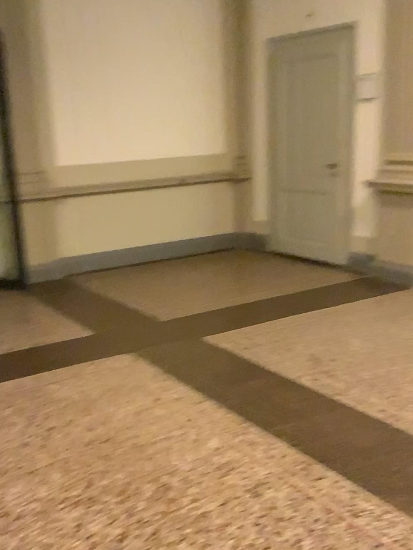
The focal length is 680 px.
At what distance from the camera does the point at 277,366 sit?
4.08 m

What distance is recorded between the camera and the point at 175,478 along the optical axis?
2847 millimetres

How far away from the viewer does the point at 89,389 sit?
3825mm

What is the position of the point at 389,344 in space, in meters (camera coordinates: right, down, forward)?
(1.18, 0.45, 4.42)

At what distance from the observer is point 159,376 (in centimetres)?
397

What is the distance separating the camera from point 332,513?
2.57m

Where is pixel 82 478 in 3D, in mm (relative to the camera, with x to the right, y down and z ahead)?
(-527, 868, 2868)

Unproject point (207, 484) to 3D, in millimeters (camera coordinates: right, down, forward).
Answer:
(3, 867, 2792)

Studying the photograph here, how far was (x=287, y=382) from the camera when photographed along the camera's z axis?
3844 millimetres

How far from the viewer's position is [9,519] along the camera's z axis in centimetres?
258

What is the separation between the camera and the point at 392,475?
2.82m

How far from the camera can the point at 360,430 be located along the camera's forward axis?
10.6ft
